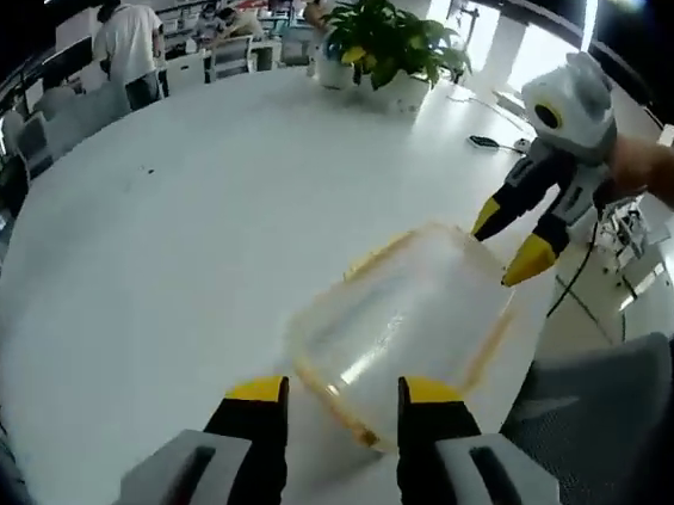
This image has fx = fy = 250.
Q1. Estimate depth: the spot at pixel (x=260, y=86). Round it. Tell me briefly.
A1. Depth: 68 centimetres.

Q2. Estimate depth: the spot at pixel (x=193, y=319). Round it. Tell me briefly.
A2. Depth: 21 centimetres.

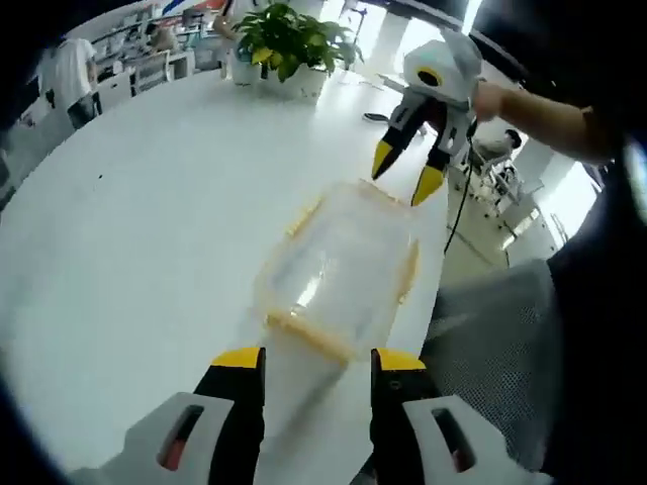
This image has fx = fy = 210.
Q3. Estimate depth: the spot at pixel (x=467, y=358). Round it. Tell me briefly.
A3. Depth: 20 centimetres.

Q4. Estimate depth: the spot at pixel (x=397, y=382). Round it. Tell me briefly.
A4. Depth: 7 centimetres.

